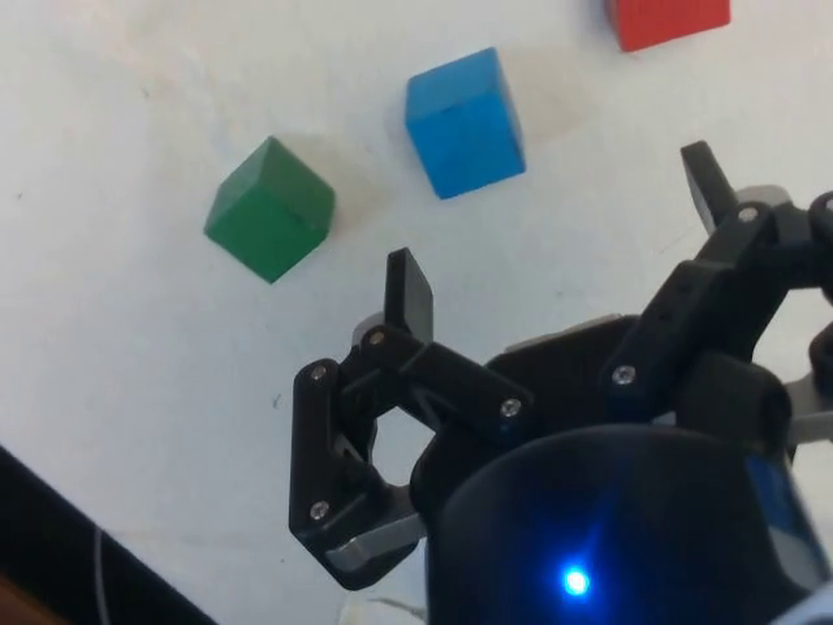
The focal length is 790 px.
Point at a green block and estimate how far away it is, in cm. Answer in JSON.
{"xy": [270, 218], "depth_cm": 42.5}
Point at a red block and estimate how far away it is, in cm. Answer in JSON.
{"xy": [643, 22], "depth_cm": 35.3}
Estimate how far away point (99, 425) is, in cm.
61.4
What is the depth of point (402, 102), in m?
0.435
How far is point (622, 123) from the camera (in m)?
0.443
